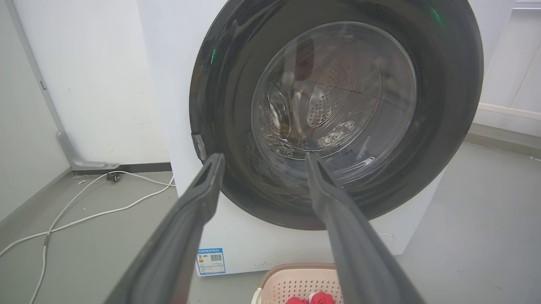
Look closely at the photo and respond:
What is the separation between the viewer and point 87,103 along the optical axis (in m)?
0.922

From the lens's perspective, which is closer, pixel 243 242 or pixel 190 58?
pixel 190 58

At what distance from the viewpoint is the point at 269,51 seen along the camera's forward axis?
32.4 centimetres

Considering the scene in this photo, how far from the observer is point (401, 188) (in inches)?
17.24

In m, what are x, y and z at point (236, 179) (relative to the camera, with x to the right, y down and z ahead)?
(-0.062, 0.065, 0.401)

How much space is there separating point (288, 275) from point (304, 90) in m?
0.427

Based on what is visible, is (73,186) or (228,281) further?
(73,186)

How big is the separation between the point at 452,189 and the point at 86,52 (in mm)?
1754

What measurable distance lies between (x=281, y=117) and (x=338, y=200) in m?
0.362

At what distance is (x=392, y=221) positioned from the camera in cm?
56.0

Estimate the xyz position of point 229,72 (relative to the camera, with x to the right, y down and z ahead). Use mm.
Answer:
(-61, -114, 321)

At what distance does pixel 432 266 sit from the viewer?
0.633 metres

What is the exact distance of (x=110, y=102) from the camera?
934 millimetres

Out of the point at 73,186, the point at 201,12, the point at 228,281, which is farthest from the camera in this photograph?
the point at 73,186

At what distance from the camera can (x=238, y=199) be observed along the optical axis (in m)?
0.419

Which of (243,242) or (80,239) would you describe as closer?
(243,242)

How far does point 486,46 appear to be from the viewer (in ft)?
1.184

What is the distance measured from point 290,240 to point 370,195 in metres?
0.238

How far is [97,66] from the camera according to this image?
2.796 ft

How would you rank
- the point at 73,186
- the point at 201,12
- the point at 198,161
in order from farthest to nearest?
the point at 73,186, the point at 198,161, the point at 201,12

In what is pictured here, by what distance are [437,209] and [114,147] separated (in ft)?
5.059

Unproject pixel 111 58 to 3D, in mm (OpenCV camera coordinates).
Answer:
(-662, -370, 846)

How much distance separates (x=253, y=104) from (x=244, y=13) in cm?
14.0
